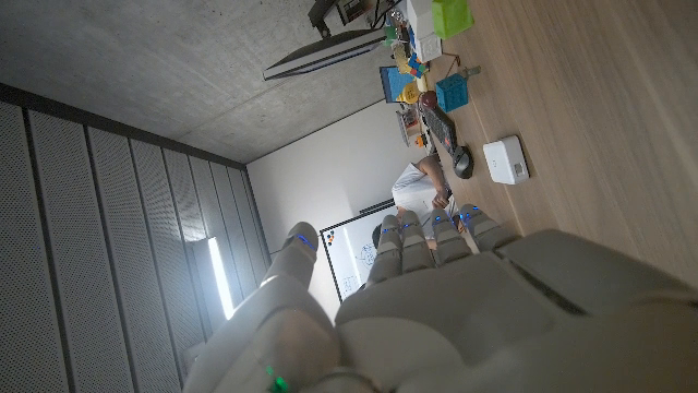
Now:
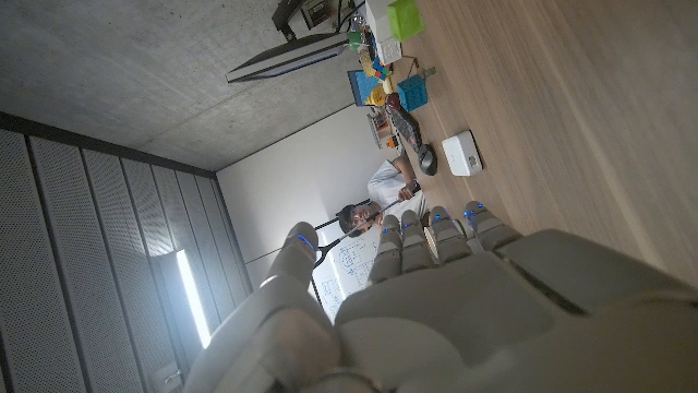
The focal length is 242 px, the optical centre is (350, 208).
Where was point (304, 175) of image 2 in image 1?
[330, 170]
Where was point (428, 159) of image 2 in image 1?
[463, 163]
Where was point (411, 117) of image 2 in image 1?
[447, 117]
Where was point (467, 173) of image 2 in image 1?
[511, 181]
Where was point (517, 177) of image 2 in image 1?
[577, 193]
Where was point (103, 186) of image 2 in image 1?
[146, 174]
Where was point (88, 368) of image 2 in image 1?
[130, 340]
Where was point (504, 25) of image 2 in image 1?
[580, 26]
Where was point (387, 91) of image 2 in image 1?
[422, 88]
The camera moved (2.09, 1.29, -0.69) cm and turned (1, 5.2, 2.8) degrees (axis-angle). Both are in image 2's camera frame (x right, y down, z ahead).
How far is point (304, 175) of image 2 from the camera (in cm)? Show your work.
Match in image 1: (330, 170)
Lens distortion: small
With the camera's turn undone = (330, 170) rotated by (-1, -5.2, -2.8) degrees = (306, 175)
Shift in x = 306 - 304 = 2 px, too small to triangulate
Depth ≈ 225.9 cm
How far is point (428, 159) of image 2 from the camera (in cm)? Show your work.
Match in image 1: (463, 163)
Lens distortion: small
With the camera's turn undone = (463, 163) rotated by (-1, -5.2, -2.8) degrees = (435, 164)
Shift in x = 435 - 428 = 7 px, too small to triangulate
Depth ≈ 73.3 cm
